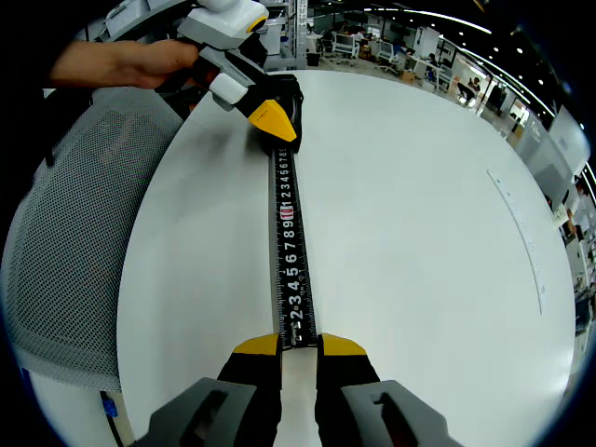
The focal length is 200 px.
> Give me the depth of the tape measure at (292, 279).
Somewhere near 12.6 cm.
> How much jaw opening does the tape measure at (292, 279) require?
Around 2.2 cm, I'd say.
